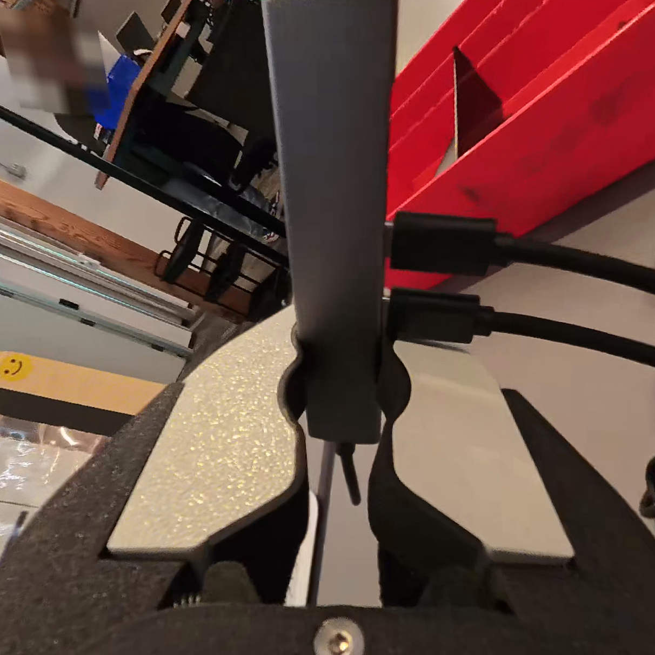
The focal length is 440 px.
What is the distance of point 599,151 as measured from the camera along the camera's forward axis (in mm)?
283

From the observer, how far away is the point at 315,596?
15.35 inches

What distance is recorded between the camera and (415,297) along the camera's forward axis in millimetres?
104

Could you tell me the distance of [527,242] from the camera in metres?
0.092

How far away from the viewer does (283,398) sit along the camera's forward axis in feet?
0.300

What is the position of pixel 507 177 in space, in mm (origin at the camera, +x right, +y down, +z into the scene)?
(129, -106, 307)

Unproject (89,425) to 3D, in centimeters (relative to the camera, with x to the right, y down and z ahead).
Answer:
(-20.2, 8.5, 38.0)

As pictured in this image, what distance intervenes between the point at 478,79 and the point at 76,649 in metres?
0.499

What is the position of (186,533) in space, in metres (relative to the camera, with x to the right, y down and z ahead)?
(-0.021, 0.031, 0.065)

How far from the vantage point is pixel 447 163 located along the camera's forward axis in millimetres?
483

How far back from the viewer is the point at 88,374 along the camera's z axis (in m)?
0.402

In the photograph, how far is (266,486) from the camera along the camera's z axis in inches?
2.82

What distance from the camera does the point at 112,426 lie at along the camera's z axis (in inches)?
15.10
